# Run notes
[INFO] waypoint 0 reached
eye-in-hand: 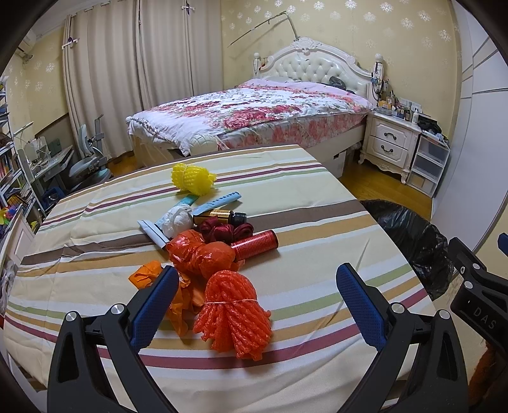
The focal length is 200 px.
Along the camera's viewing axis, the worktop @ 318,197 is 11.8 in out.
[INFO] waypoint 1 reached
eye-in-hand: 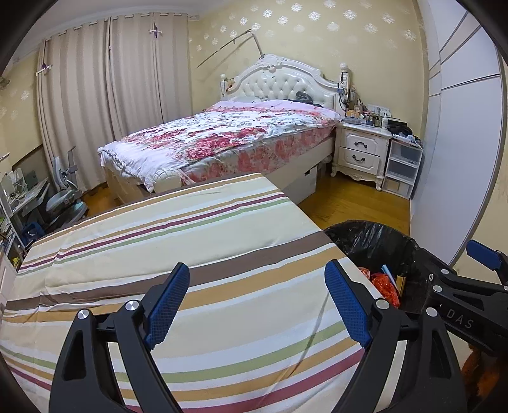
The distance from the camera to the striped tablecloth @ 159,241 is 11.6 in.
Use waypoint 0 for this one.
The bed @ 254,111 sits 30.9 in from the camera.
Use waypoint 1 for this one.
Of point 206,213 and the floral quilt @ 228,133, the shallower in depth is point 206,213.
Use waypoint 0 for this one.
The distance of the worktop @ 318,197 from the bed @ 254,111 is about 25.7 in.
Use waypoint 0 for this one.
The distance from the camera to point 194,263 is 6.8 in.
